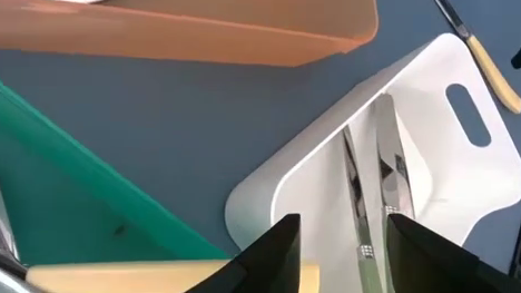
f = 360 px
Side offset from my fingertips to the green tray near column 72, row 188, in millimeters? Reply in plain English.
The side-to-side move that centers the gripper on the green tray near column 72, row 188 is 130 millimeters to the left.
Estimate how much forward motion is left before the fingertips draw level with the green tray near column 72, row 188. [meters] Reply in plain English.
Along the tool axis, the green tray near column 72, row 188 sits beyond the tool tip by 0.069 meters.
